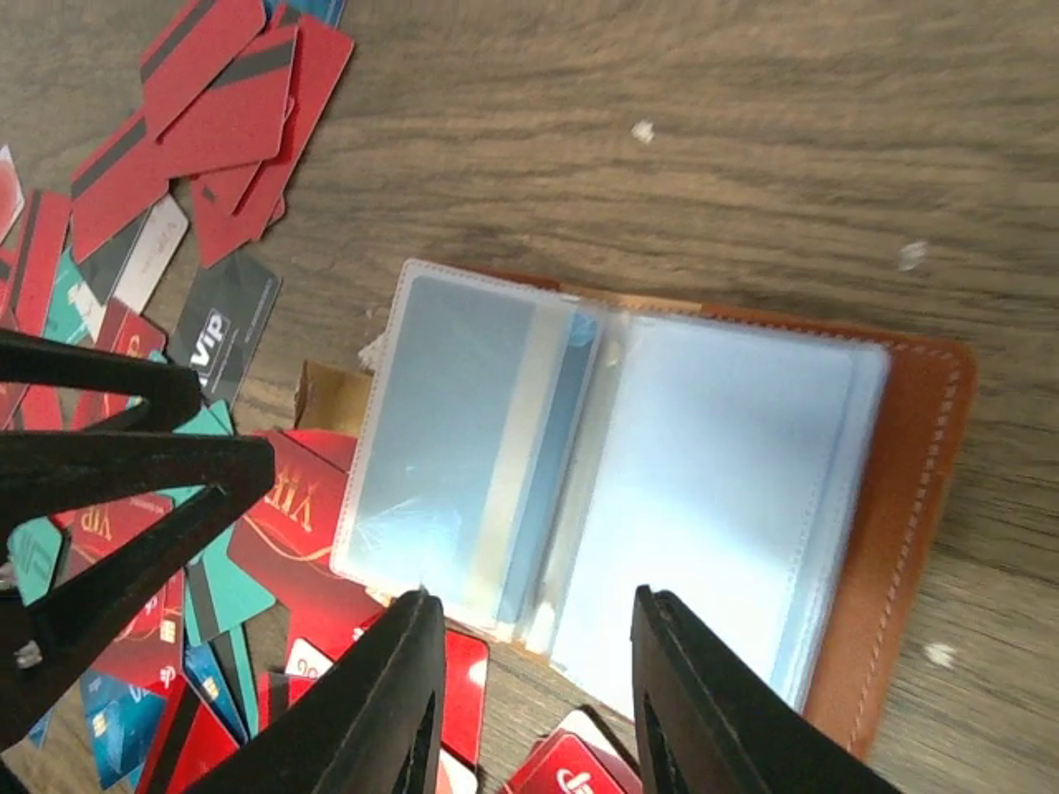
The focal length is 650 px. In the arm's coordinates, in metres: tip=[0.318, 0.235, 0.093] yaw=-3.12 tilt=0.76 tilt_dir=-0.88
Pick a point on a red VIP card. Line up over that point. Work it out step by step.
Red VIP card: pixel (210, 32)
Where the gripper would land: (669, 579)
Error right in the image ≈ -0.205 m
Error up in the image ≈ 0.219 m
Image right, in the arm's axes = (cos(yaw), sin(yaw)) = (cos(-3.12), sin(-3.12)) = (-1.000, -0.022)
Image up, in the arm's axes = (-sin(yaw), cos(yaw)) = (0.022, -1.000)
Move = error right * image right + error up * image up = -0.205 * (-1.000, -0.022) + 0.219 * (0.022, -1.000) = (0.210, -0.214) m
New position = tip + move = (0.318, 0.235) + (0.210, -0.214) = (0.528, 0.021) m
Length of the move = sqrt(0.210^2 + (-0.214)^2) = 0.300 m
Lined up before moving (within 0.02 m)? 0.300 >= 0.02, so no
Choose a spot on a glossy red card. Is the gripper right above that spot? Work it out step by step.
Glossy red card: pixel (229, 128)
Where the gripper would land: (669, 579)
Error right in the image ≈ -0.187 m
Error up in the image ≈ 0.168 m
Image right, in the arm's axes = (cos(yaw), sin(yaw)) = (cos(-3.12), sin(-3.12)) = (-1.000, -0.022)
Image up, in the arm's axes = (-sin(yaw), cos(yaw)) = (0.022, -1.000)
Move = error right * image right + error up * image up = -0.187 * (-1.000, -0.022) + 0.168 * (0.022, -1.000) = (0.191, -0.164) m
New position = tip + move = (0.318, 0.235) + (0.191, -0.164) = (0.509, 0.071) m
Length of the move = sqrt(0.191^2 + (-0.164)^2) = 0.252 m
Lined up (within 0.02 m)? 0.252 >= 0.02, so no
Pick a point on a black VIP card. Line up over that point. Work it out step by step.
Black VIP card: pixel (234, 293)
Where the gripper would land: (669, 579)
Error right in the image ≈ -0.185 m
Error up in the image ≈ 0.098 m
Image right, in the arm's axes = (cos(yaw), sin(yaw)) = (cos(-3.12), sin(-3.12)) = (-1.000, -0.022)
Image up, in the arm's axes = (-sin(yaw), cos(yaw)) = (0.022, -1.000)
Move = error right * image right + error up * image up = -0.185 * (-1.000, -0.022) + 0.098 * (0.022, -1.000) = (0.187, -0.094) m
New position = tip + move = (0.318, 0.235) + (0.187, -0.094) = (0.505, 0.141) m
Length of the move = sqrt(0.187^2 + (-0.094)^2) = 0.209 m
Lined up before moving (within 0.02 m)? 0.209 >= 0.02, so no
